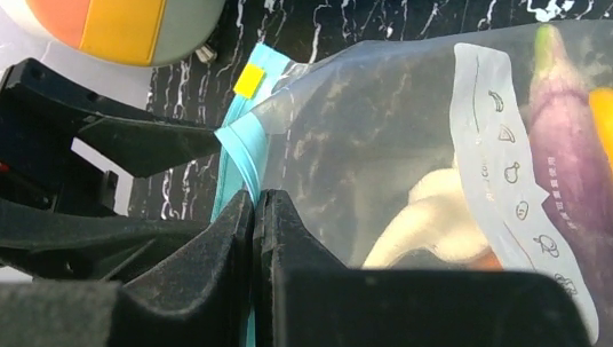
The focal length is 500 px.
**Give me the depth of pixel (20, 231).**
~21.4 cm

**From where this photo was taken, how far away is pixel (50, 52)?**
~67.9 cm

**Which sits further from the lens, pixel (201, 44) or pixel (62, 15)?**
Pixel (201, 44)

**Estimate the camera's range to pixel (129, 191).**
~76.4 cm

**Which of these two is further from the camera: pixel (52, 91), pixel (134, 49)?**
Pixel (134, 49)

